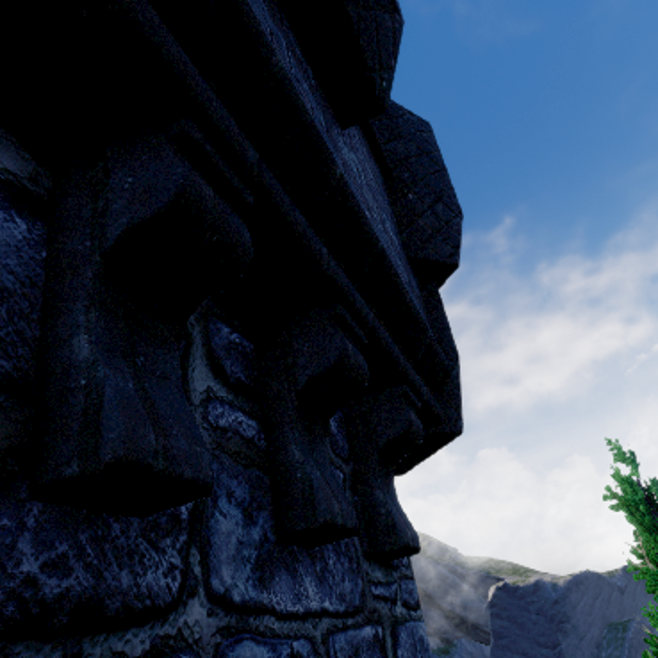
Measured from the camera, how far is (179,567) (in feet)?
4.82

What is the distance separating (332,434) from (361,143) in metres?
2.09

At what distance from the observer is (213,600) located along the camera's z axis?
5.07 feet

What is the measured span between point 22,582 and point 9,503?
138mm

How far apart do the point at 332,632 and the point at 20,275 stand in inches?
64.2

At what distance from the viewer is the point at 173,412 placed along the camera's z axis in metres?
1.38

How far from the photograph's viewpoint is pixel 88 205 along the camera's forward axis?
1.45 metres

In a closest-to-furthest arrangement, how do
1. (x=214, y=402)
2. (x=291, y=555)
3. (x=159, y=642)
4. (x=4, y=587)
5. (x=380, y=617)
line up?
(x=4, y=587) → (x=159, y=642) → (x=214, y=402) → (x=291, y=555) → (x=380, y=617)

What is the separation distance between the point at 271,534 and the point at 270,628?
30 centimetres

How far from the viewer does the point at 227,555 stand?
168cm

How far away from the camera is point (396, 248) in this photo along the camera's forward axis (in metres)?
3.92

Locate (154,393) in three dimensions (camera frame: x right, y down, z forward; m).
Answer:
(-0.38, 0.15, 1.36)

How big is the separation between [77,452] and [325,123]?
204 centimetres

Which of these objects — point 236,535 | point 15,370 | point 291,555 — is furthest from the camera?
point 291,555

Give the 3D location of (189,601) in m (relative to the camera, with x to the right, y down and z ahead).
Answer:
(-0.33, 0.68, 1.46)

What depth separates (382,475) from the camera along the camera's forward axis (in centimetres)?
304

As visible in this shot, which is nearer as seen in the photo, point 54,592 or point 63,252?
point 54,592

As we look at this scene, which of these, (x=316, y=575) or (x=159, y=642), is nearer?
(x=159, y=642)

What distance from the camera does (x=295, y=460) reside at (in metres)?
2.07

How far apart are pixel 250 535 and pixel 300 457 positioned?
0.34 m

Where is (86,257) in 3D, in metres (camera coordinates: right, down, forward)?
(-0.53, -0.16, 1.37)

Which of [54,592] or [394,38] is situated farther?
[394,38]

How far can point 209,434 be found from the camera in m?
1.81
